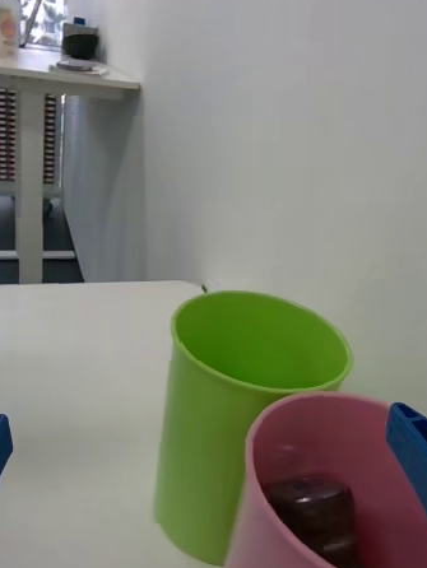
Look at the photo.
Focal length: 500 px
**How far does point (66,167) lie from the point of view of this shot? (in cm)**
309.0 cm

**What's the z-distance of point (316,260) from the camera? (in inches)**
26.3 in

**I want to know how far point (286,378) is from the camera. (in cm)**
53.6 cm

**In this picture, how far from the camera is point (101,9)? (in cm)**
192.9 cm

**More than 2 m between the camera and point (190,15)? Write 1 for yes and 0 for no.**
0

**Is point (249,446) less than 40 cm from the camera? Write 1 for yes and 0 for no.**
1

